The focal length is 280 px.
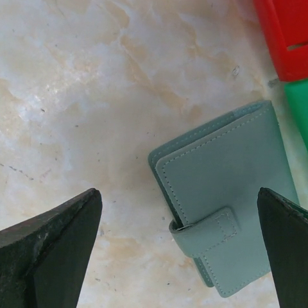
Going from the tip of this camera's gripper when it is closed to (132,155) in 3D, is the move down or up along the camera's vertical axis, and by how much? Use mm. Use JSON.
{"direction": "up", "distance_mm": 21}

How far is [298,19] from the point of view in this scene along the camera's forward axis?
0.366ft

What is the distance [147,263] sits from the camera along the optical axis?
18.7cm

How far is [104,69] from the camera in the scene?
149 mm

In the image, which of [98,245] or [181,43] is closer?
[181,43]

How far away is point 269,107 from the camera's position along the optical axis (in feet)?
0.478

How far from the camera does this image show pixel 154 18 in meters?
0.143

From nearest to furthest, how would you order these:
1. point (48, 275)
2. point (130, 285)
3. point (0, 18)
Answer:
point (48, 275) < point (0, 18) < point (130, 285)

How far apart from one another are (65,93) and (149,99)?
0.145 feet

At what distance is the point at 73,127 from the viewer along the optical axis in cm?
15.6

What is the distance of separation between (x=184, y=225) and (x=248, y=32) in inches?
4.45

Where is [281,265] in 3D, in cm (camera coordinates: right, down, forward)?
(5.2, 4.6, 10.8)

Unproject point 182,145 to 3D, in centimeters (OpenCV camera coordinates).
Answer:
(1.6, -0.5, 14.5)

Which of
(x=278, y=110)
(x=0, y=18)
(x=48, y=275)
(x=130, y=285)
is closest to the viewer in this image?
(x=48, y=275)

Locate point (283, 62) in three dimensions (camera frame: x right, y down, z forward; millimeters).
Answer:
(61, -43, 124)

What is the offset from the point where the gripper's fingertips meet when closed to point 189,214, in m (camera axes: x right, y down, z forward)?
(0.006, 0.011, 0.001)

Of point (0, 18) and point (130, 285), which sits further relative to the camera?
point (130, 285)

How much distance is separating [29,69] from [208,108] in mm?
96

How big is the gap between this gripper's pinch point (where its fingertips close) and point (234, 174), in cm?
3.3

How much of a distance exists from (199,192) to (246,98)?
6.2 centimetres

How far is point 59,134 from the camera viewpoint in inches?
6.19

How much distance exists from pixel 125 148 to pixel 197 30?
0.247 feet

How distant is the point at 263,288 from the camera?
0.667 ft

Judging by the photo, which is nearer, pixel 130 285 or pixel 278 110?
pixel 278 110

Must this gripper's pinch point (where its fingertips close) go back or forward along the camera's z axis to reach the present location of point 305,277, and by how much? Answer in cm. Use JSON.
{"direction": "back", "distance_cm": 6.2}

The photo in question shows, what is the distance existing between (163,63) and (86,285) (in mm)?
149

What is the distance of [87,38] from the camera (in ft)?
0.472
